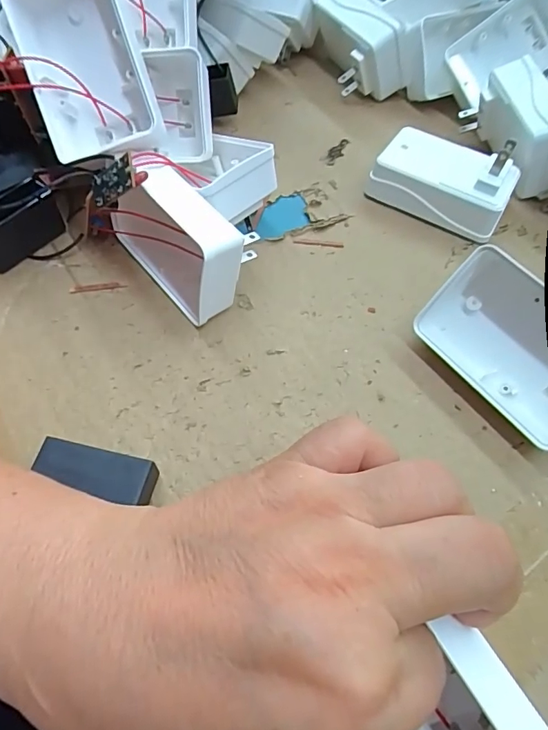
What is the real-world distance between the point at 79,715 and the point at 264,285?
0.695 ft

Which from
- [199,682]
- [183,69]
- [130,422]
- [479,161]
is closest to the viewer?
[199,682]

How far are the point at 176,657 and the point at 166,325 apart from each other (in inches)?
6.90

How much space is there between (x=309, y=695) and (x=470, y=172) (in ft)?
0.956

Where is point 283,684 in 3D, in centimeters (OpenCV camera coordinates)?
(0.2, 6.7, 9.5)

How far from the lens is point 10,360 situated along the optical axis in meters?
0.232

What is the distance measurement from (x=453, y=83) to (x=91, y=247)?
12.16 inches

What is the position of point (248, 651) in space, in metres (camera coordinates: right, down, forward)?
(-0.005, 0.062, 0.098)

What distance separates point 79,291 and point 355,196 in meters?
0.192

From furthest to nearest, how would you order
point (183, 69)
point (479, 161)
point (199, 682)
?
point (479, 161), point (183, 69), point (199, 682)

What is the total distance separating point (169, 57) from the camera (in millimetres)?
245

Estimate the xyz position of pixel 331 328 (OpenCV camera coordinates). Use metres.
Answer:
(0.032, -0.020, 0.254)

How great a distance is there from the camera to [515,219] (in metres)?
0.307

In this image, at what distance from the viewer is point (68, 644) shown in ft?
0.344

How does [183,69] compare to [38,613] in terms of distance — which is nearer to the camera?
[38,613]

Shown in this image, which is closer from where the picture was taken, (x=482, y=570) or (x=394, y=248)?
(x=482, y=570)

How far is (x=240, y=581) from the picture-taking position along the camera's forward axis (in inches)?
4.25

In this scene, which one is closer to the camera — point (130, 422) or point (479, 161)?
point (130, 422)

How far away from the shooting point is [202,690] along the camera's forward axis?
0.097 metres

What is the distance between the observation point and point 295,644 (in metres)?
0.096

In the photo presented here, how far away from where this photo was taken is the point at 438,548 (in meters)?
0.109

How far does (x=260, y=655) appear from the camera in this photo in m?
0.097

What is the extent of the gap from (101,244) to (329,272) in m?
0.140
